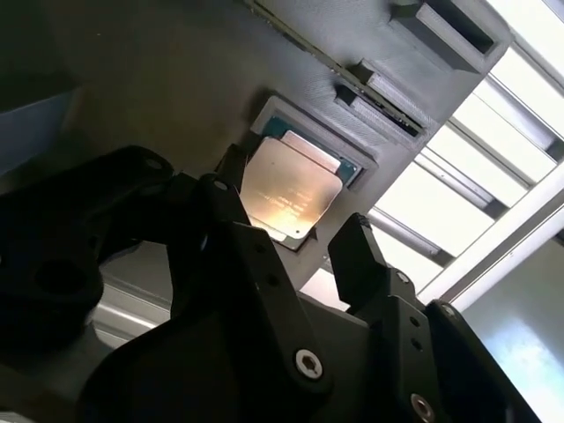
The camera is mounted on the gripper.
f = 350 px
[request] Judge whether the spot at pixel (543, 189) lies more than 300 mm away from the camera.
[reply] No.
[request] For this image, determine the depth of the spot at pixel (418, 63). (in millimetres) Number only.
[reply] 145
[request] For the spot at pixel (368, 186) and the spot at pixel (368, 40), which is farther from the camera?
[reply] spot at pixel (368, 186)
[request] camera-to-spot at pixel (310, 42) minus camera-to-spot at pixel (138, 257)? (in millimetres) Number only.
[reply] -49
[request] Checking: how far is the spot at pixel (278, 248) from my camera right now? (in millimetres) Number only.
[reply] 176
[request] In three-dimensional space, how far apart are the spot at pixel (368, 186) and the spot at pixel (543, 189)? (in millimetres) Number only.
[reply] 99
